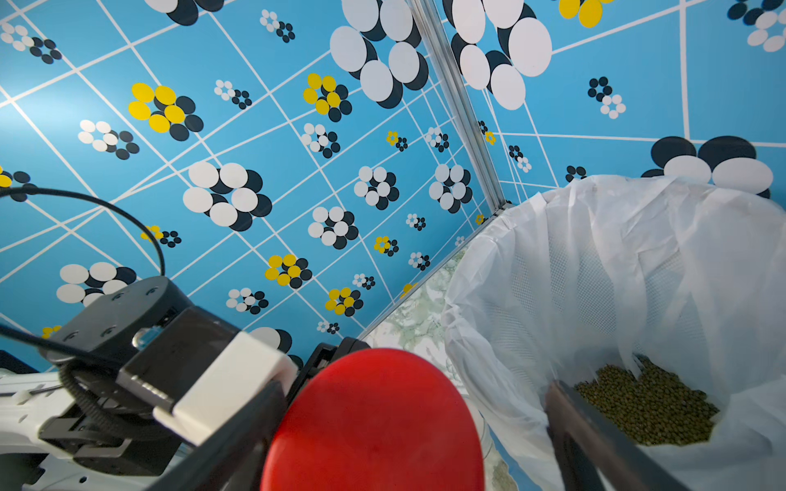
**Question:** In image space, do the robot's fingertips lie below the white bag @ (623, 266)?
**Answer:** Yes

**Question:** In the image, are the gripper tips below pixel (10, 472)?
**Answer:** No

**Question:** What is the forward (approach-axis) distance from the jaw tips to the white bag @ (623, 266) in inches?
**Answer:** Roughly 7.5 inches

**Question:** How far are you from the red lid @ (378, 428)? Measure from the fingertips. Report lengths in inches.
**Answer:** Roughly 0.6 inches

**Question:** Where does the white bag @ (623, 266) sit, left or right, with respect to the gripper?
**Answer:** Right

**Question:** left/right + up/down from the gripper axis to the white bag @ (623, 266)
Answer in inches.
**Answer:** Right 9.0 inches; down 2.7 inches

